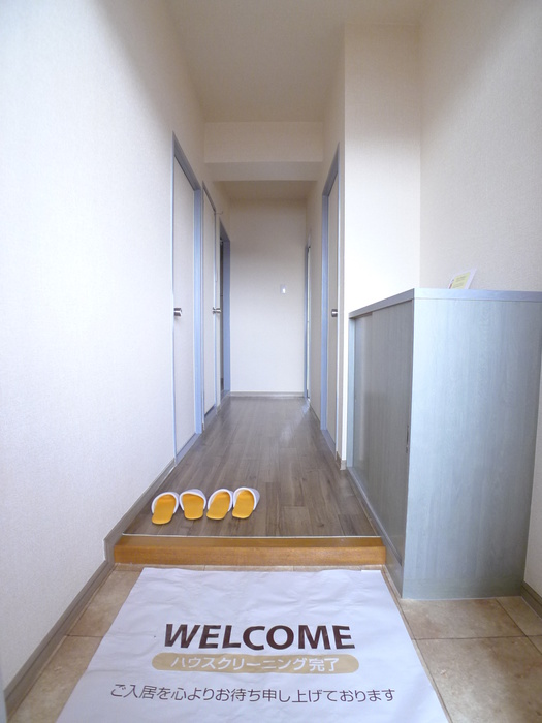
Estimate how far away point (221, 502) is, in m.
2.02
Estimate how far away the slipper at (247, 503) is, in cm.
205.4
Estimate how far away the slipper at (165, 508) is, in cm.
200.8
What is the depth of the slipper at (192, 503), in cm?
205.0
